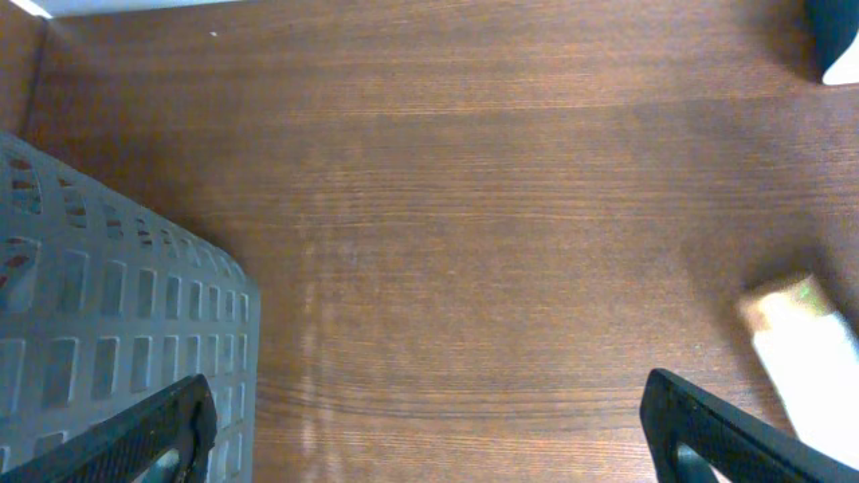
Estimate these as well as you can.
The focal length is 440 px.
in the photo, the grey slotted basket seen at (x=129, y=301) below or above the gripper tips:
above
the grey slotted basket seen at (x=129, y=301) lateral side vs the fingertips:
left
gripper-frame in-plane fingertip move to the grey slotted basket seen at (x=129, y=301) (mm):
left by 152; down by 50
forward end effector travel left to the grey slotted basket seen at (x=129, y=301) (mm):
112
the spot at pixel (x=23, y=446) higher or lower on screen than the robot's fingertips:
lower
